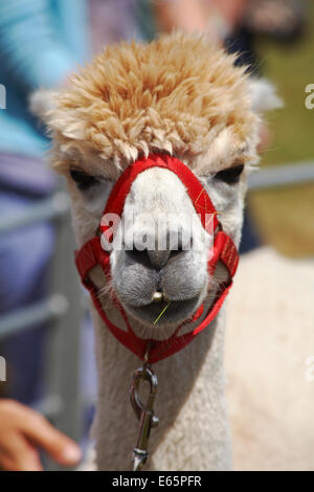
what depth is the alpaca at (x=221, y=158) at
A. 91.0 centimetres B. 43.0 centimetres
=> A
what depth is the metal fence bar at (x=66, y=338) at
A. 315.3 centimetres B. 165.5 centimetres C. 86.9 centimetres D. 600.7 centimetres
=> B
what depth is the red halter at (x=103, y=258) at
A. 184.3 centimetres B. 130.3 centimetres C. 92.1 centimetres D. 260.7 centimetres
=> C
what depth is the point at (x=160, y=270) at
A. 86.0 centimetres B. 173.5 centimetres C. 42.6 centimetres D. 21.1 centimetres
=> A
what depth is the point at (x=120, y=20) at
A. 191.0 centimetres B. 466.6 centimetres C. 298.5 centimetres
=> A
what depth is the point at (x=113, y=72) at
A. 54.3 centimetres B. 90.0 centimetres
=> B
